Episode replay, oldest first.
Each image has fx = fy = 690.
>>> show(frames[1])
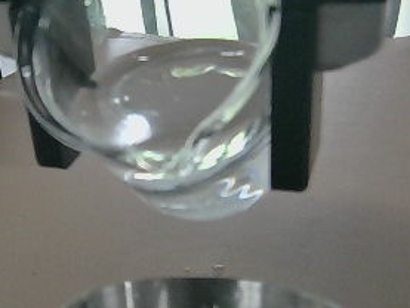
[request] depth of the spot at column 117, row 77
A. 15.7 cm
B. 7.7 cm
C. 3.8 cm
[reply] A
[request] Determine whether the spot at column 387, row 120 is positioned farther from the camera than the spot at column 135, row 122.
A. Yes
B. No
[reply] A
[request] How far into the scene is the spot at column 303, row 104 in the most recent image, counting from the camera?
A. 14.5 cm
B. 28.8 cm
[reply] A
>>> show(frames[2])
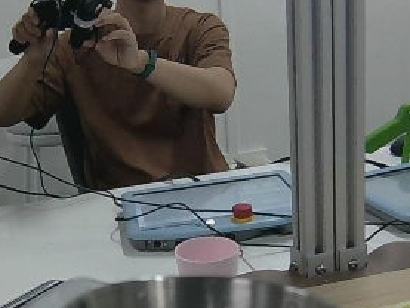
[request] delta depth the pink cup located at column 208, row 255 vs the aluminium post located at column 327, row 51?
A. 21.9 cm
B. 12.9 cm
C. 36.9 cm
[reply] A
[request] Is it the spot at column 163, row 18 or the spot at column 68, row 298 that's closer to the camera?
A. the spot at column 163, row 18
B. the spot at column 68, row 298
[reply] B
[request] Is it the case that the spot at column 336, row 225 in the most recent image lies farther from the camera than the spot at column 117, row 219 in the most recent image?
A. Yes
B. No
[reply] B
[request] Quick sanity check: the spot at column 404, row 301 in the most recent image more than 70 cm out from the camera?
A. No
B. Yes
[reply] A
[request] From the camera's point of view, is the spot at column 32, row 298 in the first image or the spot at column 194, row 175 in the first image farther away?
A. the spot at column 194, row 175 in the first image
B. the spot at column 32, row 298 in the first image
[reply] B
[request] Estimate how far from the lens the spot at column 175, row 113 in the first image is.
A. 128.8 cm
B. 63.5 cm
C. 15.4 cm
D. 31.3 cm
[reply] C
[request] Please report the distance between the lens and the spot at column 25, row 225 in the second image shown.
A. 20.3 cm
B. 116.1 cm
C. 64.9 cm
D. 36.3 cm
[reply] B
